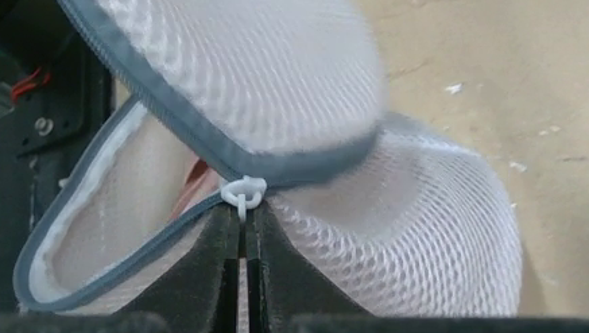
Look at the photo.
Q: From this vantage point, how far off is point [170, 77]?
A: 12.6 cm.
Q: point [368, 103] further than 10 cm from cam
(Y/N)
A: Y.
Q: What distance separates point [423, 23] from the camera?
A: 33.9 cm.
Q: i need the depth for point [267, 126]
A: 13.8 cm.
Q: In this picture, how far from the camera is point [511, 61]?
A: 30.9 cm.
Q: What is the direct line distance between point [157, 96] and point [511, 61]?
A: 23.6 cm.
